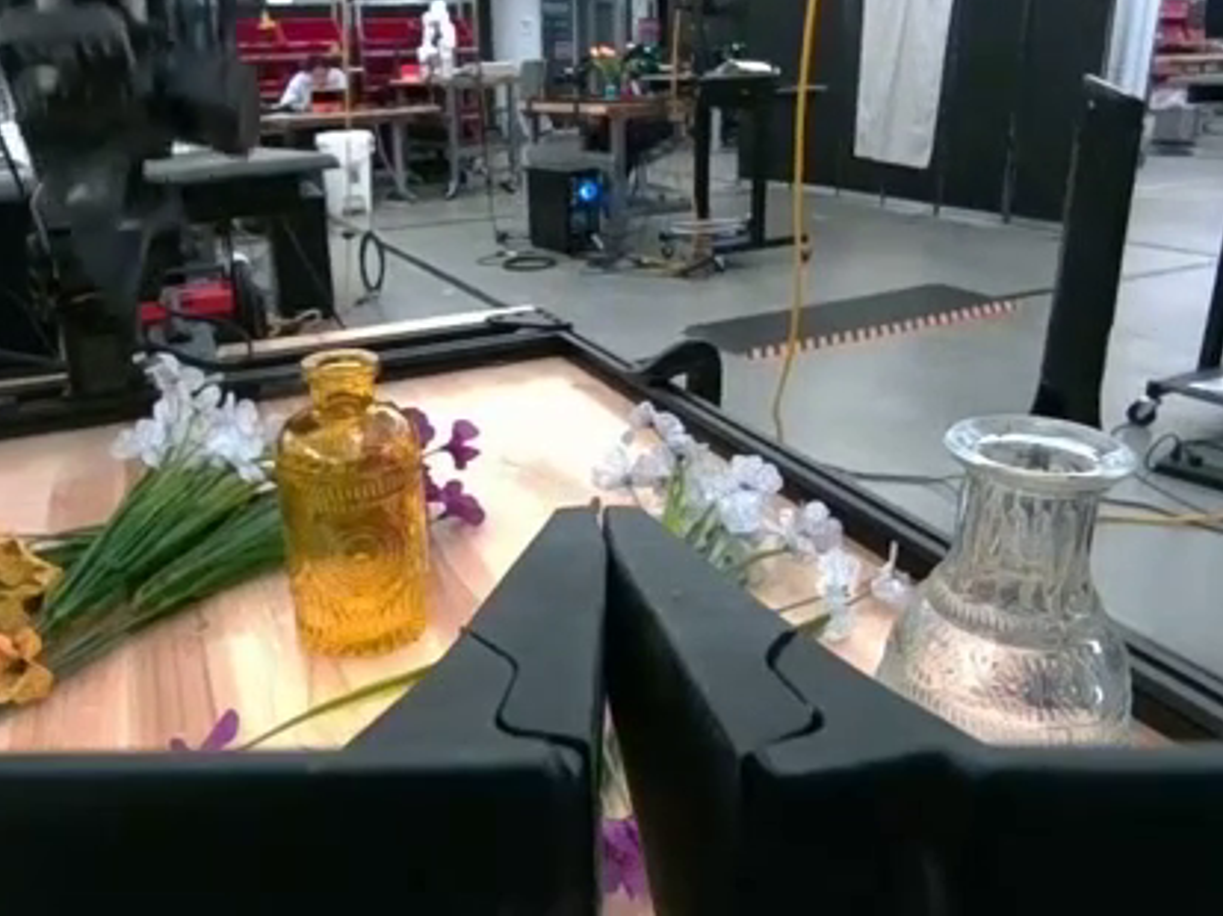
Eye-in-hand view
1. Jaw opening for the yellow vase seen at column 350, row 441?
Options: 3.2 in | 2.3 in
2.3 in
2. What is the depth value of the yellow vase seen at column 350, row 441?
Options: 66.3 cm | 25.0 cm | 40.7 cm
40.7 cm
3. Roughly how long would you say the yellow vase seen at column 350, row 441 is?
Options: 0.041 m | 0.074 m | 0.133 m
0.133 m
